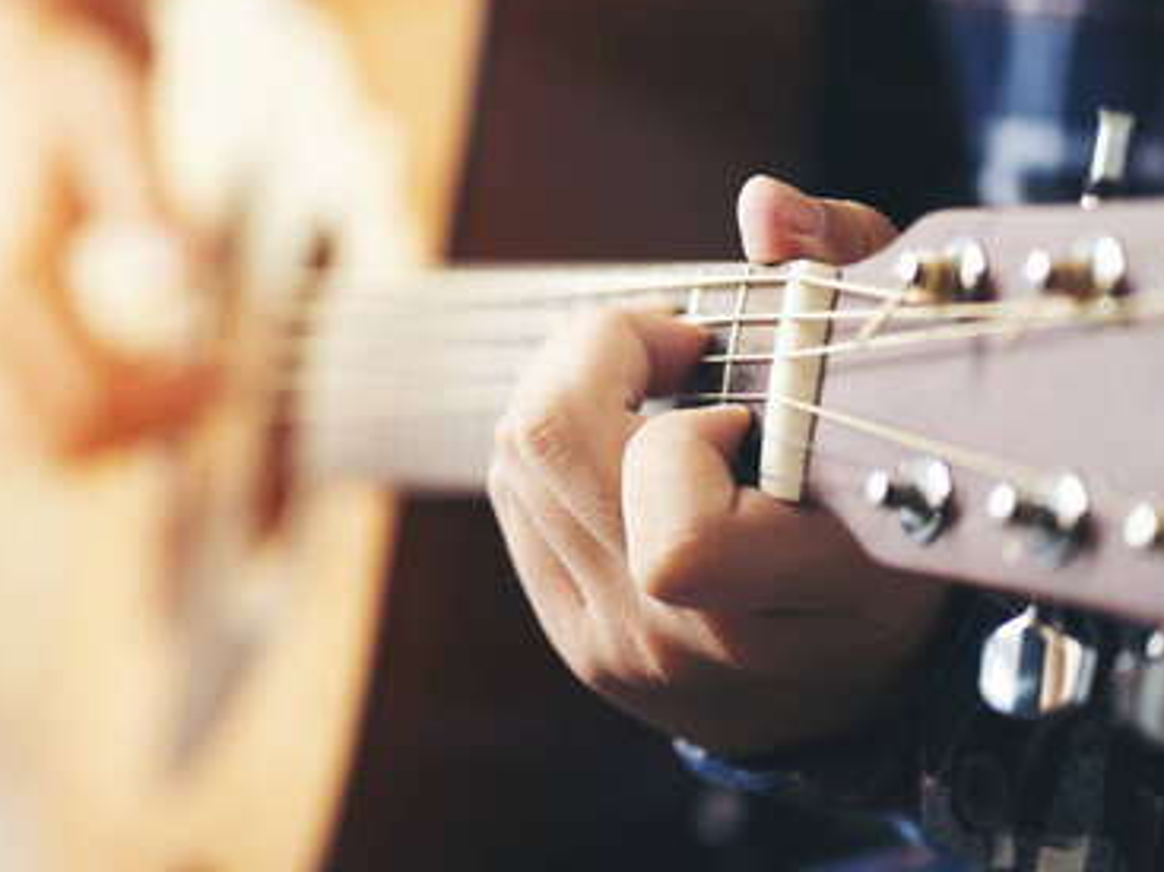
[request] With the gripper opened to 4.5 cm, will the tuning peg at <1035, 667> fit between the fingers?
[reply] yes
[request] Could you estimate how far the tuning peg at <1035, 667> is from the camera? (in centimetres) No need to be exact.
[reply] ~45 cm
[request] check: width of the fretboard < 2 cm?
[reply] no
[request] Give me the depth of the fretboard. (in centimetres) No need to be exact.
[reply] ~65 cm
